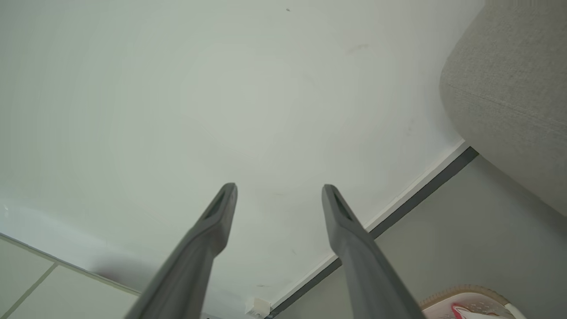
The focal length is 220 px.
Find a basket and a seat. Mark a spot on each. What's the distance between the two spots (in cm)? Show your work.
Basket: at (465, 292), depth: about 33.4 cm
Seat: at (509, 89), depth: about 22.4 cm
Offset across the image: about 28.7 cm
Depth offset = 33.4 - 22.4 = 11.0 cm
Straight-line distance = sqrt(offset across the image^2 + depth offset^2) = sqrt(28.7^2 + 11.0^2) = 30.7 cm
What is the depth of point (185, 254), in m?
0.07
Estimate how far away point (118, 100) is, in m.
0.55
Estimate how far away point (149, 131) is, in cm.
59.0
